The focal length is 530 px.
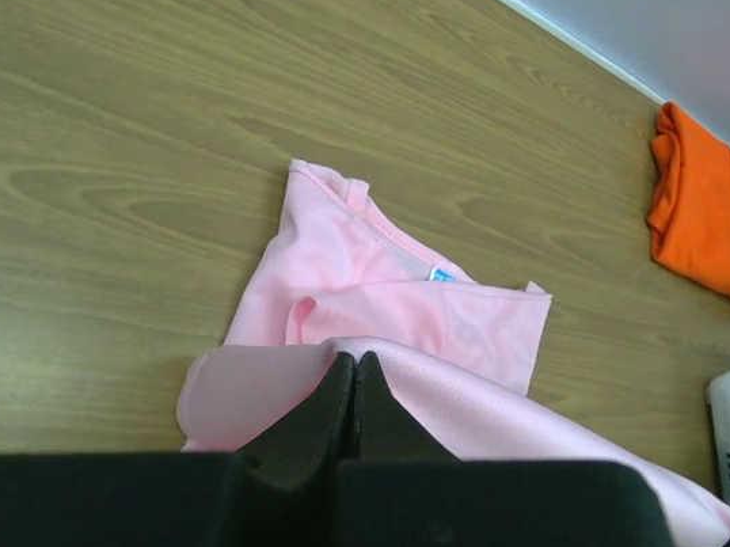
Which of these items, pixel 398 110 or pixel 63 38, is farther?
pixel 398 110

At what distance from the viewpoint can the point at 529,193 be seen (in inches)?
18.99

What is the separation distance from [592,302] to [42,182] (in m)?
0.44

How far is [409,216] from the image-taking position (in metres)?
0.40

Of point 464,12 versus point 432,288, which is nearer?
point 432,288

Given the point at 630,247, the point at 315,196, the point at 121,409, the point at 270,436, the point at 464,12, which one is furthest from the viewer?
the point at 630,247

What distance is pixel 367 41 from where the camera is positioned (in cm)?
42.4

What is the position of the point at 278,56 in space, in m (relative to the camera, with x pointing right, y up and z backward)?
(-0.060, 0.151, -0.378)

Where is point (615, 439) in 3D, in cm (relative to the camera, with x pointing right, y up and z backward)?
(22.6, -14.9, -46.5)

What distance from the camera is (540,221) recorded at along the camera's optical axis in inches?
18.95

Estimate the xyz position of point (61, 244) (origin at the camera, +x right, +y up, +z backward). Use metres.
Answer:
(-0.158, 0.015, -0.280)

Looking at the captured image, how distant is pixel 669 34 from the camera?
58.0 cm

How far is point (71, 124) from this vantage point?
297 mm

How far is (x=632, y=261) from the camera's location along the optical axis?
0.54m

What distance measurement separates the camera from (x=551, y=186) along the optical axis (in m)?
0.50

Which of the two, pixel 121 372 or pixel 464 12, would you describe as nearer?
pixel 121 372

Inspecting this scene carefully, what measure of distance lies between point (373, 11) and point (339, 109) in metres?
0.10

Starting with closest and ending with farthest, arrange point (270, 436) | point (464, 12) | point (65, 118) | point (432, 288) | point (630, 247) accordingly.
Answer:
point (270, 436) < point (65, 118) < point (432, 288) < point (464, 12) < point (630, 247)

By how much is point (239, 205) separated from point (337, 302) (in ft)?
0.28

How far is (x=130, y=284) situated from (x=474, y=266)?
9.98 inches

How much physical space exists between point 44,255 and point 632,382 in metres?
0.49

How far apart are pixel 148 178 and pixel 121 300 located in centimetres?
7.4

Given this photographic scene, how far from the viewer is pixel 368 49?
0.42m
